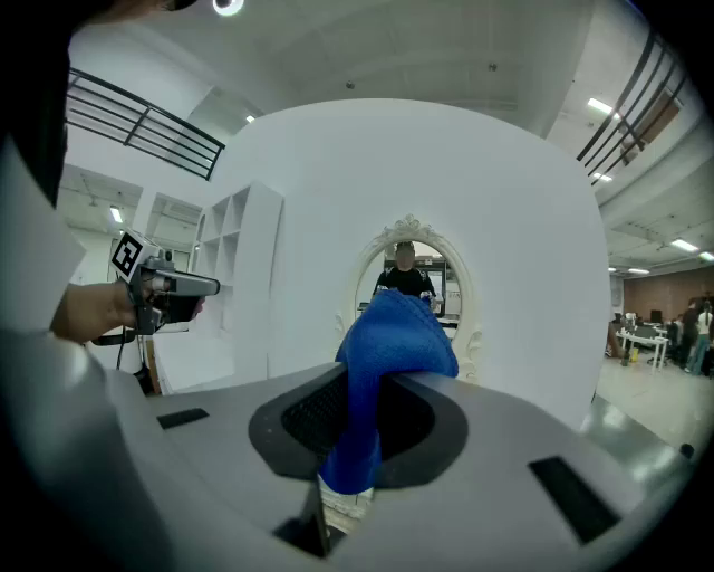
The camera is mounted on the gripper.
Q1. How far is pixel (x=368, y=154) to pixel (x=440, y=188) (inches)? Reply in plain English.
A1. Just about 18.3 inches.

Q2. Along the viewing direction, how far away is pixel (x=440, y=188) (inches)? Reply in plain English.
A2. Approximately 26.1 inches.

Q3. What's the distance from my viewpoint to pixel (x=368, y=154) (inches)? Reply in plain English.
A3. Around 32.6 inches.

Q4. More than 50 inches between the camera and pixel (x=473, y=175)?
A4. nope

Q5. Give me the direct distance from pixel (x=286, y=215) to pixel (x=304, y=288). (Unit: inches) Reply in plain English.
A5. Roughly 21.4 inches in a straight line.

